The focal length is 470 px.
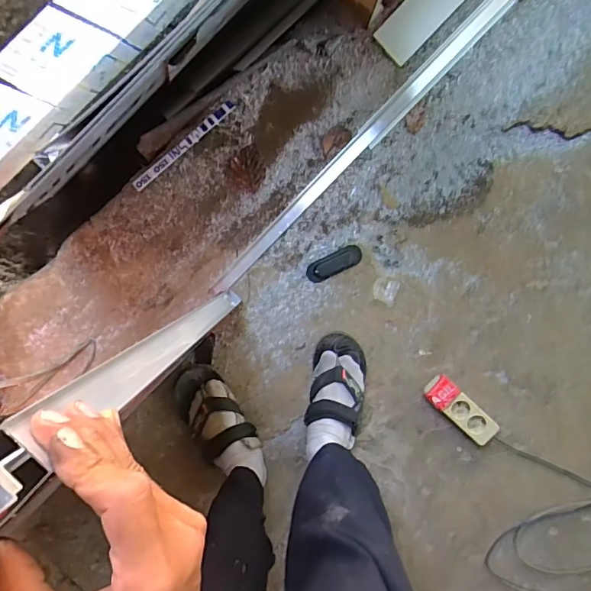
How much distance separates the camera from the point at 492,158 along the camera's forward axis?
2.981 ft

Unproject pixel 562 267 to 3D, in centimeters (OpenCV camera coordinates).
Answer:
(52.8, -5.5, 93.8)

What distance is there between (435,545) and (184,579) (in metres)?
0.97

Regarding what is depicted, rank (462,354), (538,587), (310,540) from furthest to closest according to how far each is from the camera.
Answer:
(538,587) → (462,354) → (310,540)

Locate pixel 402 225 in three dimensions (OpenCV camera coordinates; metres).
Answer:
(0.212, -0.138, 0.935)

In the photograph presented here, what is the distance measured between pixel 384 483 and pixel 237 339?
1.465 ft

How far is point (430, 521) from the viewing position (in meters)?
1.02

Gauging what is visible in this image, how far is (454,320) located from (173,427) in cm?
61.8

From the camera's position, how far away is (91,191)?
40.78 inches

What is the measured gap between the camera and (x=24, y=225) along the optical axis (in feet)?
3.43

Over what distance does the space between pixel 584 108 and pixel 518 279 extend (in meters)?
0.33

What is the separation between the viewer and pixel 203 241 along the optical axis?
0.92 meters

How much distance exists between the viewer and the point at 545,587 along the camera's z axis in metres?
1.07

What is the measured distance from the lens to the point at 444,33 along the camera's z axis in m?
0.85

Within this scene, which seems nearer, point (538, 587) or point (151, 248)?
point (151, 248)

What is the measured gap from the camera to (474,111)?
0.88 meters

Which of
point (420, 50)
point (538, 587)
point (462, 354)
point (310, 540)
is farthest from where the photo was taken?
point (538, 587)

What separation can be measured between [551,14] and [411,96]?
0.919 feet

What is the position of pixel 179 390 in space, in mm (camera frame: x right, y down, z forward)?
(-234, 191, 952)

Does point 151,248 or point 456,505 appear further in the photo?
point 456,505

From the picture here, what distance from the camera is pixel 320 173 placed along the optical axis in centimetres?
89.5

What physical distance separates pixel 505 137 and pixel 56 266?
35.23 inches
